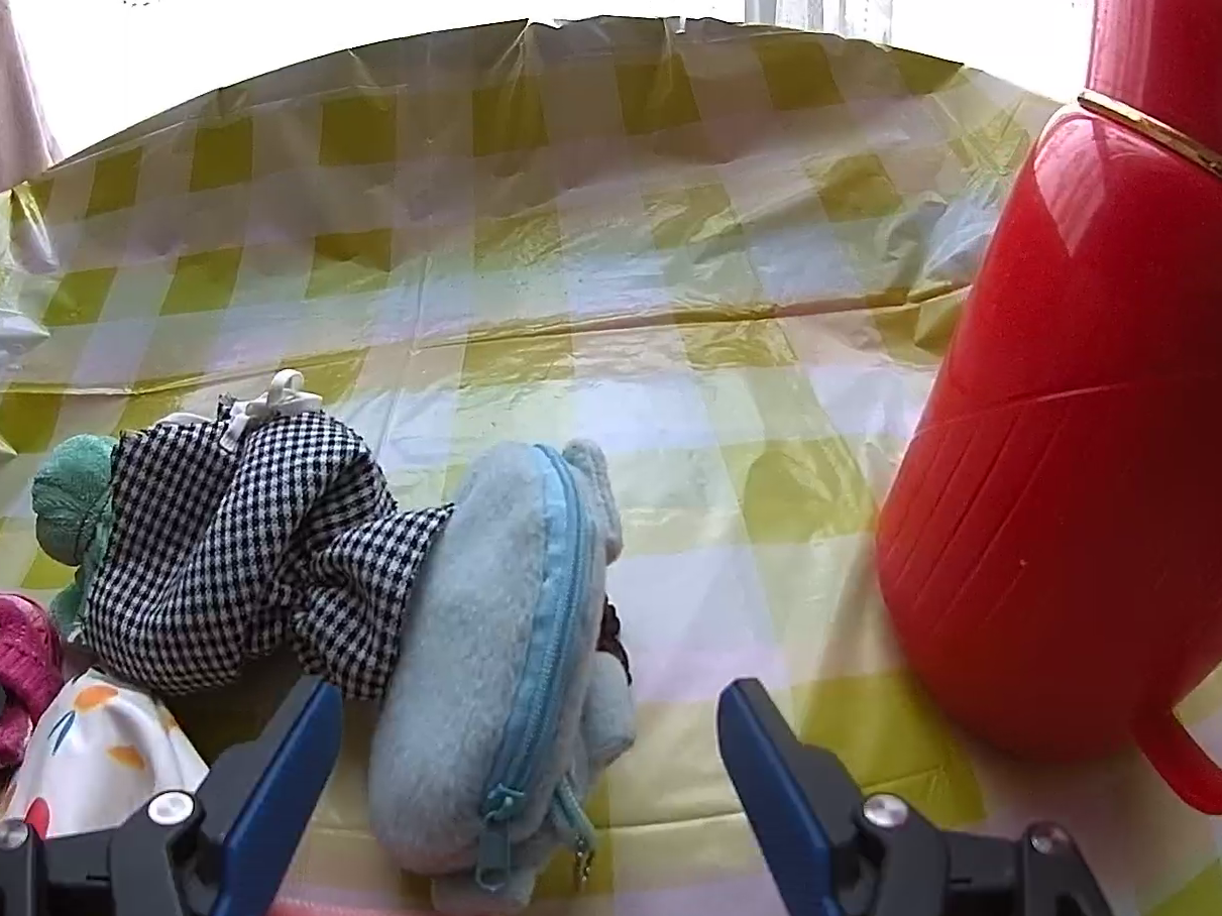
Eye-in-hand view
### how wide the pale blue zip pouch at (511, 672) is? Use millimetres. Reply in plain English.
The pale blue zip pouch at (511, 672) has a width of 56 mm.

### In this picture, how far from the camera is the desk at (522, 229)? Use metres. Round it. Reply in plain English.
From where the picture was taken, the desk at (522, 229) is about 0.38 m away.

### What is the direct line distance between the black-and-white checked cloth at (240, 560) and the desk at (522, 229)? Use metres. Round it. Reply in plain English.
distance from the black-and-white checked cloth at (240, 560) to the desk at (522, 229) is roughly 0.31 m

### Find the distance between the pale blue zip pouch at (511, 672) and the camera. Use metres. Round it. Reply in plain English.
The pale blue zip pouch at (511, 672) sits 0.11 m from the camera.

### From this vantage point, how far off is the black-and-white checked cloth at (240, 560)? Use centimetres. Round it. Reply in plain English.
Looking through the camera, the black-and-white checked cloth at (240, 560) is about 15 cm away.

